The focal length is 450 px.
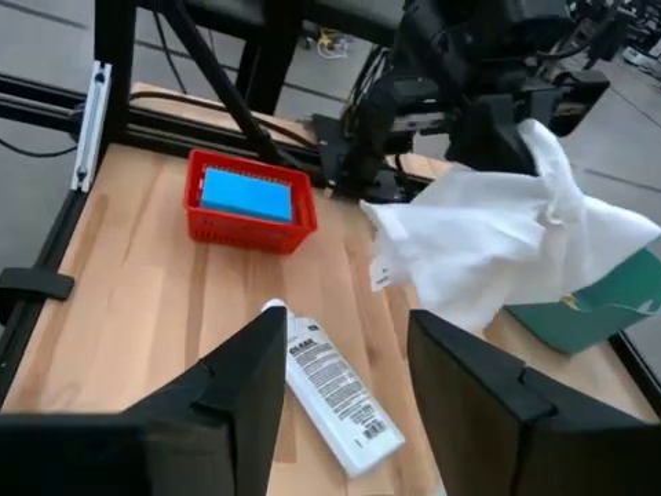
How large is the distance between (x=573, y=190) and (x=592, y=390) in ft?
1.320

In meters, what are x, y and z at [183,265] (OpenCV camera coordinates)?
(-0.161, 0.019, 0.482)

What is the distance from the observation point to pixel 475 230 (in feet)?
1.007

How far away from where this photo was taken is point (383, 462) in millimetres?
408

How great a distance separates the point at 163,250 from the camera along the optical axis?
0.487 metres

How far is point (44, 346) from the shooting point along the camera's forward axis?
1.196 feet

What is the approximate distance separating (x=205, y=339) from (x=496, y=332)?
377mm

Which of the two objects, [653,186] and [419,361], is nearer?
[419,361]

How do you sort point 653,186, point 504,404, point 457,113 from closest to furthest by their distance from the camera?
point 504,404, point 457,113, point 653,186

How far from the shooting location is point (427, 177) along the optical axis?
2.679 ft

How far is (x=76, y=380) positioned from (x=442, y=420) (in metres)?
0.363

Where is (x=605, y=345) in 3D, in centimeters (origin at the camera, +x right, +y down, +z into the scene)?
(39.6, 14.0, 66.4)

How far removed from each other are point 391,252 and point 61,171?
69.59 inches

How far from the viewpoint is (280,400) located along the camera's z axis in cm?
9.4

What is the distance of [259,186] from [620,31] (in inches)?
198.29

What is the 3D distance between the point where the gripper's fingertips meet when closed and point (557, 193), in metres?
0.238

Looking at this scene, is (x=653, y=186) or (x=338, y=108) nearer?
(x=338, y=108)

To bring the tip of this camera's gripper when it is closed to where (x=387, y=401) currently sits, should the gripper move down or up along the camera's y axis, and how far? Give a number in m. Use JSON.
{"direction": "down", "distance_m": 0.137}

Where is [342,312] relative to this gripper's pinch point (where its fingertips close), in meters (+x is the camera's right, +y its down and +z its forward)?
(0.008, 0.055, 0.411)

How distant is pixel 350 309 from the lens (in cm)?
53.0

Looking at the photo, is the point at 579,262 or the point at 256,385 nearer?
the point at 256,385

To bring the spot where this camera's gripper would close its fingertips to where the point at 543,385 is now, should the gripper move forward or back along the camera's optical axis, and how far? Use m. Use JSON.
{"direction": "back", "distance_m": 0.040}

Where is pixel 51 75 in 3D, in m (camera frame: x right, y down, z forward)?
(-1.336, -0.828, 2.061)

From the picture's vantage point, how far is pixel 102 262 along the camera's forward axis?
446 mm

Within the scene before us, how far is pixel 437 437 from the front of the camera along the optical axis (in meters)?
0.088

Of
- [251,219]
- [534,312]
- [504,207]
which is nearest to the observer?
[504,207]

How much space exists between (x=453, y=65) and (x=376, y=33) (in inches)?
28.19
